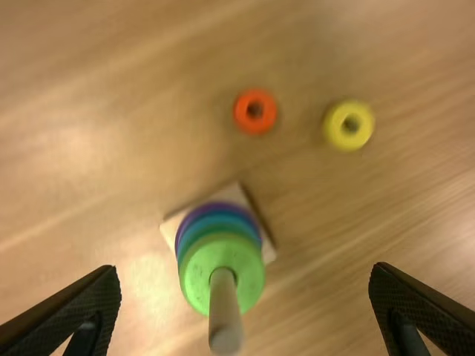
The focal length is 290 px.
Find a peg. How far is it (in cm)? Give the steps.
Location: (224, 312)
Endpoints: (209, 311), (239, 311)
Size in the image = 239 − 209 = 30 px
Actual size ≈ 1.3 cm
Depth = focal length × actual size ÷ size in the image = 290 × 1.3 ÷ 30 = 12.6 cm
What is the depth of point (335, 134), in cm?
28.1
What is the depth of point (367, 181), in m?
0.306
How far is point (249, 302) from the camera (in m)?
0.170
